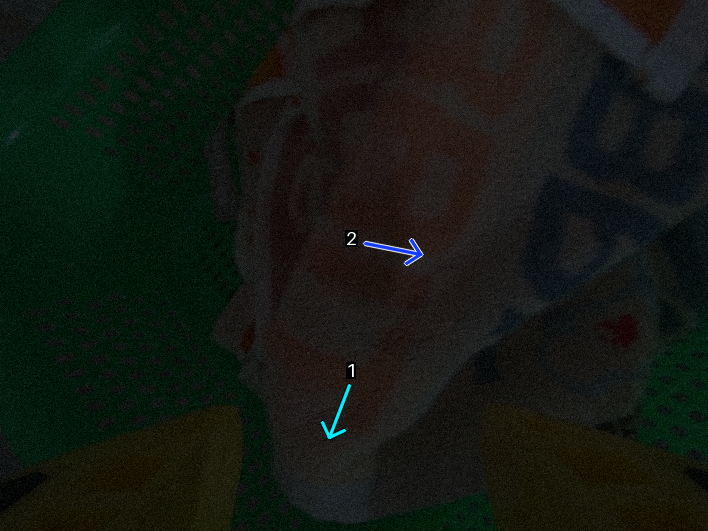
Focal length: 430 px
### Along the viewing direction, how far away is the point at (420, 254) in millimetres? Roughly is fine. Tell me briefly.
Looking through the camera, the point at (420, 254) is about 110 millimetres away.

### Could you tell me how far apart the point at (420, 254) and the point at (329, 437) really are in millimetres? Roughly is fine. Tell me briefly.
Straight-line distance, the point at (420, 254) to the point at (329, 437): 56 millimetres.

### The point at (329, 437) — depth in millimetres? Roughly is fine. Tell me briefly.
The distance from the camera to the point at (329, 437) is 119 millimetres.

